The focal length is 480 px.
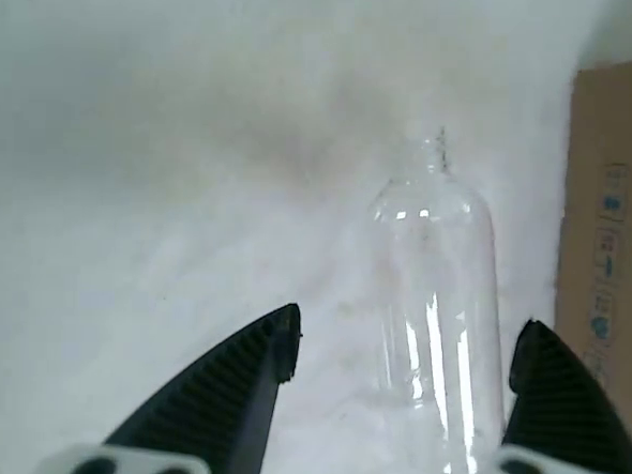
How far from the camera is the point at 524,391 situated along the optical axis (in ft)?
0.310

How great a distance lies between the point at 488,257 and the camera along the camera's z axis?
190 millimetres

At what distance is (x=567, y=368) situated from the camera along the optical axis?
10.0cm

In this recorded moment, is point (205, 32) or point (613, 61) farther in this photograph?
point (613, 61)

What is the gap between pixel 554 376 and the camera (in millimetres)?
98

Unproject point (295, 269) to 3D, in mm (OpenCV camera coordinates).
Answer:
(-7, 12, 172)

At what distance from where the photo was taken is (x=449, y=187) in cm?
17.9

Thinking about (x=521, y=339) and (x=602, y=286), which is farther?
(x=602, y=286)

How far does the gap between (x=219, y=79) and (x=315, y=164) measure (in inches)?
1.60

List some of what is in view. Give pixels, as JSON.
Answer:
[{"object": "clear bottle", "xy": [433, 273]}]

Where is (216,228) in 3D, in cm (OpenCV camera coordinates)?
(-3.3, -0.3, 16.3)

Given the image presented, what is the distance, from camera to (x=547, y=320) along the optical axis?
201 millimetres

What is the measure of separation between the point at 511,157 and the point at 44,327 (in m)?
0.174

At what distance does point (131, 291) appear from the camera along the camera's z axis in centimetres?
16.2

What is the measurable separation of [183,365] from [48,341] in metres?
0.043

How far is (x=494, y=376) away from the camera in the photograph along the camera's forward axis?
204 mm

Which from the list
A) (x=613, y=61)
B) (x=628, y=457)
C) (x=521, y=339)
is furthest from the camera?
(x=613, y=61)

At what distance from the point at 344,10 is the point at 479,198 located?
84 millimetres
